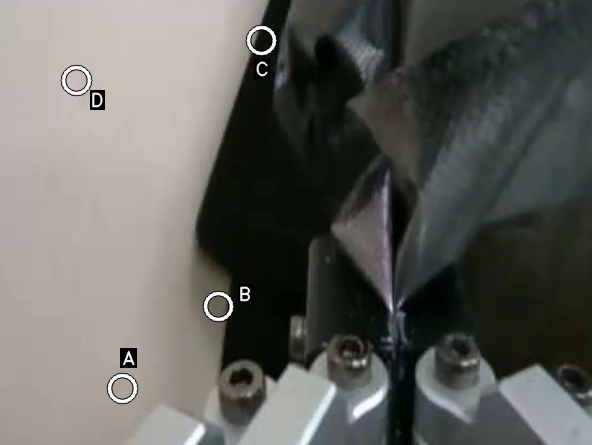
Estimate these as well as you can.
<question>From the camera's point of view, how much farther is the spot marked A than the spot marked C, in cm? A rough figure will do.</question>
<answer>11 centimeters.</answer>
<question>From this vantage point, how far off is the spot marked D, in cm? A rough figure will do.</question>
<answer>47 centimeters.</answer>
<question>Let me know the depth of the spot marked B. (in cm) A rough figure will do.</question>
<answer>55 centimeters.</answer>
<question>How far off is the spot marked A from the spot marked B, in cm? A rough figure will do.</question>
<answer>12 centimeters.</answer>
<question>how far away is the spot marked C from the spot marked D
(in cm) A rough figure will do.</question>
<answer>17 centimeters.</answer>
